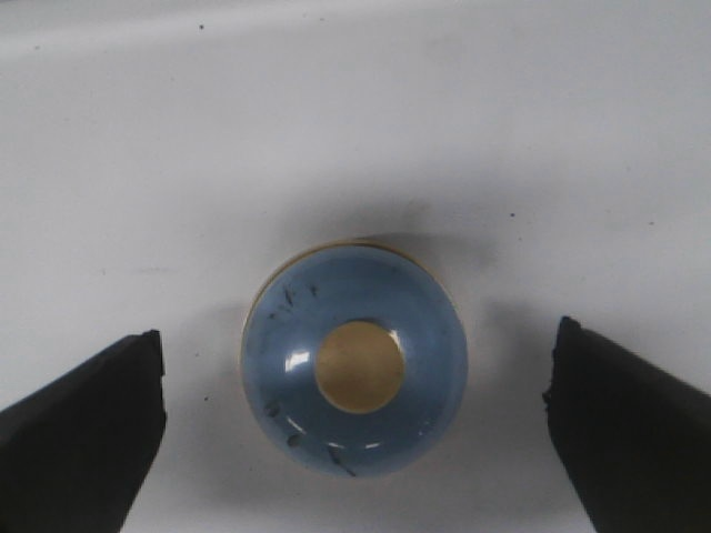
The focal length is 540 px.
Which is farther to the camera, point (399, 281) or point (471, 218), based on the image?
point (471, 218)

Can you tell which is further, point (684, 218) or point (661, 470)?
point (684, 218)

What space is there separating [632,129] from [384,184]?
0.260ft

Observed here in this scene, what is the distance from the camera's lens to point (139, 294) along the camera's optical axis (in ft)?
0.541

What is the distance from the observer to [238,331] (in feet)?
0.539

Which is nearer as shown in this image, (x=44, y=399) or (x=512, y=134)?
(x=44, y=399)

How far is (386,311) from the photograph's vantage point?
12.9cm

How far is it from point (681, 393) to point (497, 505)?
4.10 inches

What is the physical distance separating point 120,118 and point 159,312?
0.062m

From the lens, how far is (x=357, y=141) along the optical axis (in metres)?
0.170

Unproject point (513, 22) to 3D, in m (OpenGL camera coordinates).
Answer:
(0.050, 0.070, -0.174)

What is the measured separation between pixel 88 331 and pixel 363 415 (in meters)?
0.091

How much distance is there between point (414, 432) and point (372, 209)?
0.225 feet

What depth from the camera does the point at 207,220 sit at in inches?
6.59

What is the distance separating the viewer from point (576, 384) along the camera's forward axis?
93 mm

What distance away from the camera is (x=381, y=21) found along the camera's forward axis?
174 millimetres

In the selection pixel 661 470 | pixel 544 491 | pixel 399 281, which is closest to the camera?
pixel 661 470

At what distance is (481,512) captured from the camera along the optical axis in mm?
160

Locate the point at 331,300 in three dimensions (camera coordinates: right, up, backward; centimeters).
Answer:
(-0.6, -1.4, -13.0)

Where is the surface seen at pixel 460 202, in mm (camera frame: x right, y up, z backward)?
(32, 12, -169)

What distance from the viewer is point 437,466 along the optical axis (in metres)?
0.161

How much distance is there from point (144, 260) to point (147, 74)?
58mm

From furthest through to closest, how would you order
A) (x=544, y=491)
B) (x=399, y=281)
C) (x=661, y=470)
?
(x=544, y=491) → (x=399, y=281) → (x=661, y=470)
